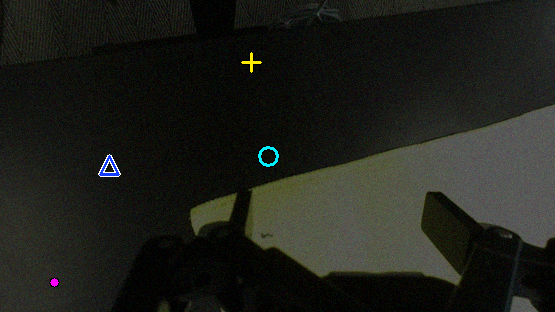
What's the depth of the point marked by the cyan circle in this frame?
20.2 cm
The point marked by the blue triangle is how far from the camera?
18.2 cm
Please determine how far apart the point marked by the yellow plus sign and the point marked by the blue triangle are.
10.1 cm
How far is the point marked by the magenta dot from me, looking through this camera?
18.5 cm
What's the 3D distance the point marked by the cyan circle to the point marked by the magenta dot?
14.5 cm
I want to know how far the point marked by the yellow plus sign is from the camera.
18.9 cm
